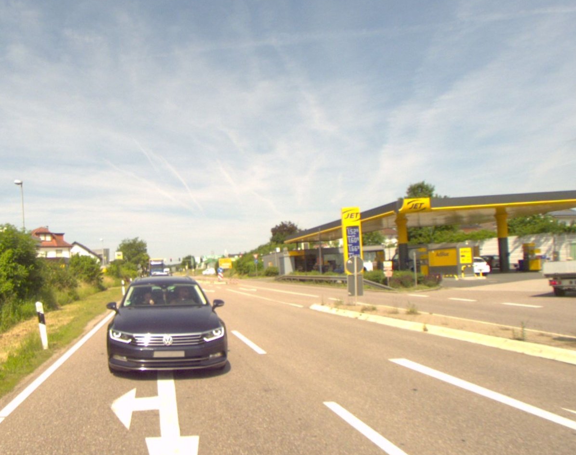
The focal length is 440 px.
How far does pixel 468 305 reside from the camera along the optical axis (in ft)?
61.1

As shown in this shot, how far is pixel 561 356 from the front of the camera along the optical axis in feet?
26.1

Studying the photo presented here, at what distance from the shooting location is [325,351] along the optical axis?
9072 millimetres

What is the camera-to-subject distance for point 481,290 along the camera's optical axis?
26.5 metres

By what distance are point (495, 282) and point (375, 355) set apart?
25896mm

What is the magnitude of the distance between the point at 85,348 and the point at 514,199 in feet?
120

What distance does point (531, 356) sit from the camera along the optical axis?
8.19m

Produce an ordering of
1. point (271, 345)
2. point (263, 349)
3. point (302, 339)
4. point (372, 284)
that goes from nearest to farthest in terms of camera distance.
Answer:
1. point (263, 349)
2. point (271, 345)
3. point (302, 339)
4. point (372, 284)

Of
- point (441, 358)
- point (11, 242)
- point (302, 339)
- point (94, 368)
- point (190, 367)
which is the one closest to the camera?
point (190, 367)

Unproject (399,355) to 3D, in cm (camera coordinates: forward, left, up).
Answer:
(861, -185, -232)

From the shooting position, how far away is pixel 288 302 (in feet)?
70.5

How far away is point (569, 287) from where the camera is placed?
19.5 meters

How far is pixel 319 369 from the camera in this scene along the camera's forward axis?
7423 mm

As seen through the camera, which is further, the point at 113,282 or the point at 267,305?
the point at 113,282

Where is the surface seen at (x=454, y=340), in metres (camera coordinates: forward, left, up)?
(9.80, -3.06, -2.27)

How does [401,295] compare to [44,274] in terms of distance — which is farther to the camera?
[401,295]

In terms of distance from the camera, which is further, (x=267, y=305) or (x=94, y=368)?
(x=267, y=305)

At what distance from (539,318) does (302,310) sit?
6.80 meters

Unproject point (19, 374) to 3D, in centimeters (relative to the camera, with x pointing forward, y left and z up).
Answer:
(620, 440, -241)

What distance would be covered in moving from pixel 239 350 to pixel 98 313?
32.9ft

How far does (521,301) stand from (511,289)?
7.29 meters

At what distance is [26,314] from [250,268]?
61736 mm

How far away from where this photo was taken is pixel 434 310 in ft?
56.6
